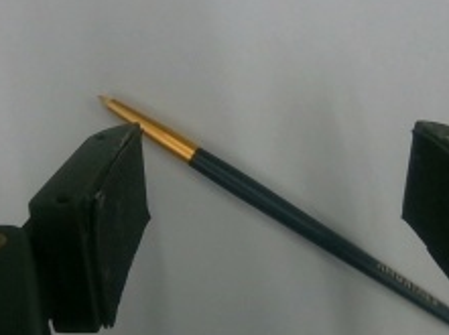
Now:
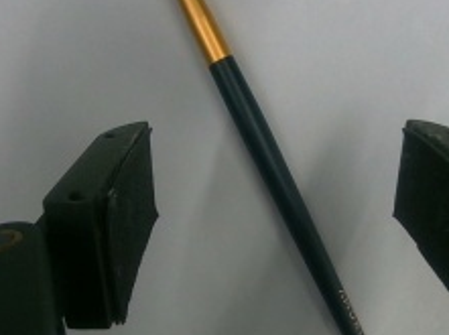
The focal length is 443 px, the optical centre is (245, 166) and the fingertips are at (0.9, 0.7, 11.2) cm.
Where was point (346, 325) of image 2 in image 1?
[396, 288]
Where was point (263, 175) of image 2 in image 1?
[260, 209]
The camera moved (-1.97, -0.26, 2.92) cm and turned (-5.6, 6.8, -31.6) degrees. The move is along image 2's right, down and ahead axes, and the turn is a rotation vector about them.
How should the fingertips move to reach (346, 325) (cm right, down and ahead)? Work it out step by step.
In image 1: (396, 288)
Lens distortion: small
With the camera's turn undone = (396, 288) rotated by (5.6, -6.8, 31.6) degrees = (269, 286)
Parallax in x = 269 − 346 = -77 px
Pixels from centre = 269 − 245 = 24 px
Depth = (focal length × move right − pixels from centre × move ahead) / parallax = (443 × (-1.97) − 24 × 2.92) / (-77) = (-872.71 − 70.08) / (-77) = -942.79 / (-77) = 12.2 cm
Right of the camera = (x − centre x) × depth / focal length = (346 − 245) × 12.2 / 443 = 2.8 cm
Down from the camera = (y − centre y) × depth / focal length = (325 − 166) × 12.2 / 443 = 4.4 cm
From the fingertips = (right, down, depth) − fingertips = (2.8, 4.4, 12.2) − (0.9, 0.7, 11.2) = (1.9, 3.7, 1.0) cm
Would closing now pinch that exact spot? no
